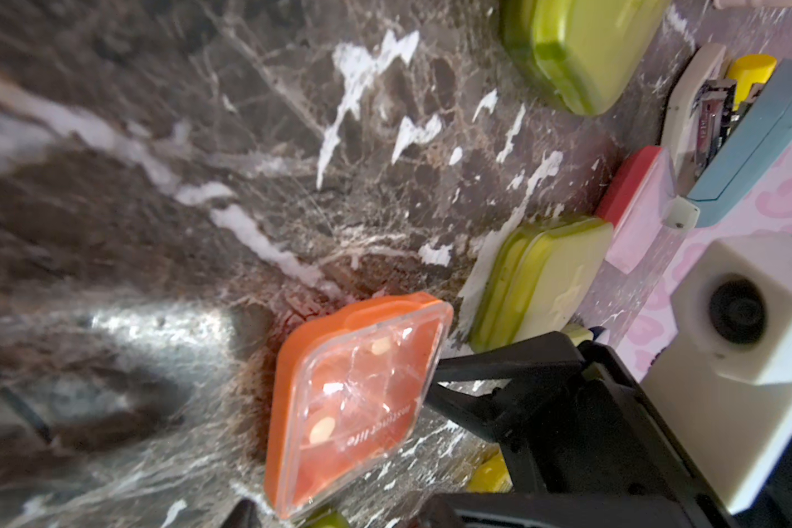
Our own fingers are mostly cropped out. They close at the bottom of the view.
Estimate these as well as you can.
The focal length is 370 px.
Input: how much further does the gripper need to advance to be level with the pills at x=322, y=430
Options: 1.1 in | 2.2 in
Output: 1.1 in
